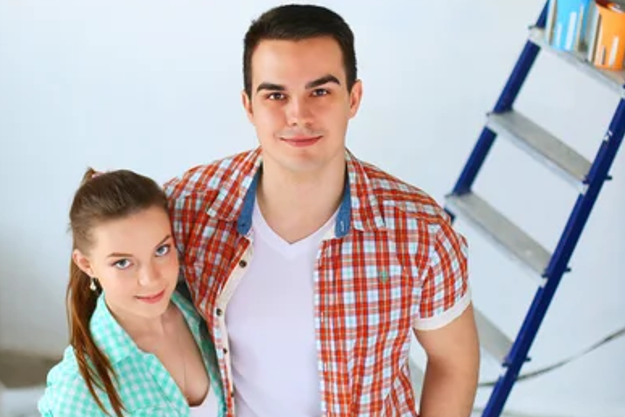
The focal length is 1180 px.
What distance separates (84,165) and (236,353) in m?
1.42

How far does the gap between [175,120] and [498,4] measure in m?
0.87

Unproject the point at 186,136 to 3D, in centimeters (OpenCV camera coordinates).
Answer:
(-33, -19, 308)

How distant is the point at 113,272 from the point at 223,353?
234 mm

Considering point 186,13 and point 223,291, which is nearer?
point 223,291

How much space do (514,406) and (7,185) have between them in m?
1.55

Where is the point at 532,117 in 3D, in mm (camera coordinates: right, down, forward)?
(545, -227, 2955)

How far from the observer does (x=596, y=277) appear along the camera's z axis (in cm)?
314

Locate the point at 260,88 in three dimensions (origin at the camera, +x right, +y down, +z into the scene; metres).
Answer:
(-0.08, -0.18, 1.79)

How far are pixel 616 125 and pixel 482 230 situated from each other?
0.42 metres

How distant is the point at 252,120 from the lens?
5.97 ft

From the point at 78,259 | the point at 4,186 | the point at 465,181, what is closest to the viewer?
the point at 78,259

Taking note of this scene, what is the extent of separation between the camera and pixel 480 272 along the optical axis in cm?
316

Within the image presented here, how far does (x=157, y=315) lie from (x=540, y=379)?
5.90 feet

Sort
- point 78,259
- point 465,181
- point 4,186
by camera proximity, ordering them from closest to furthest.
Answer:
1. point 78,259
2. point 465,181
3. point 4,186

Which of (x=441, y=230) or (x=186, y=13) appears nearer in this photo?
(x=441, y=230)

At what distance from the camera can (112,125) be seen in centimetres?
309

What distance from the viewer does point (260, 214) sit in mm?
1844

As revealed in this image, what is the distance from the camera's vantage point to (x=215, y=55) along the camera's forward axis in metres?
2.97

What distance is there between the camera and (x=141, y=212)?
1.71 metres

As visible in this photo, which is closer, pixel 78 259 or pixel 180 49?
pixel 78 259

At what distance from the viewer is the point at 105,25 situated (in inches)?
117

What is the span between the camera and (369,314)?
5.96 ft
